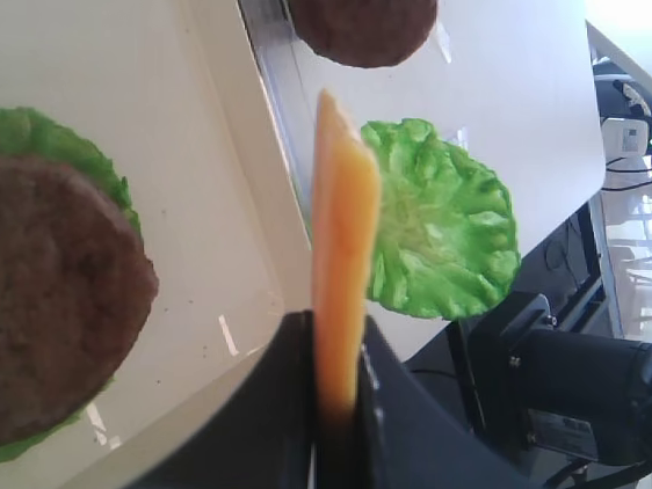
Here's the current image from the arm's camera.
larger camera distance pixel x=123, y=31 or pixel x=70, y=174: pixel x=123, y=31
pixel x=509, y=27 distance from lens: 0.469 meters
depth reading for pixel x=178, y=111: 0.259 meters
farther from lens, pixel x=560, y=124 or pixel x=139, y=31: pixel x=560, y=124
